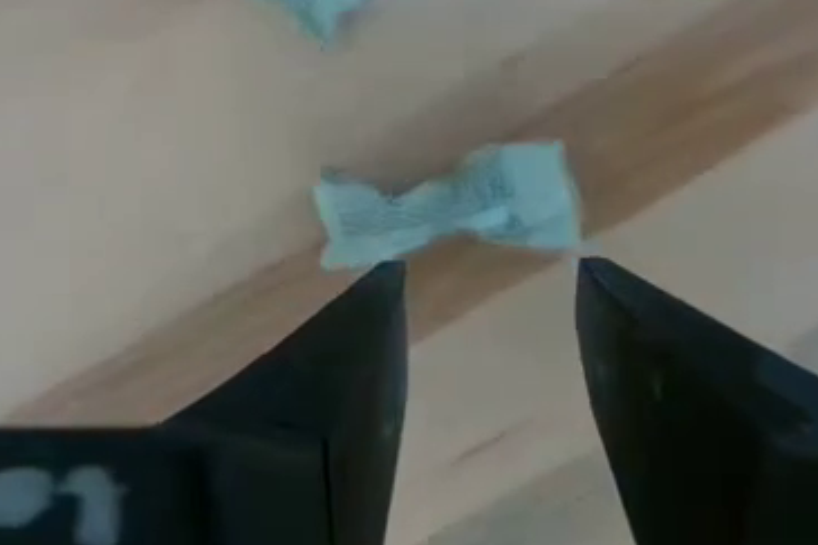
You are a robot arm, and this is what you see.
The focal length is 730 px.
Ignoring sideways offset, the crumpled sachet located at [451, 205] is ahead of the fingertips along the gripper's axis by 40 mm.
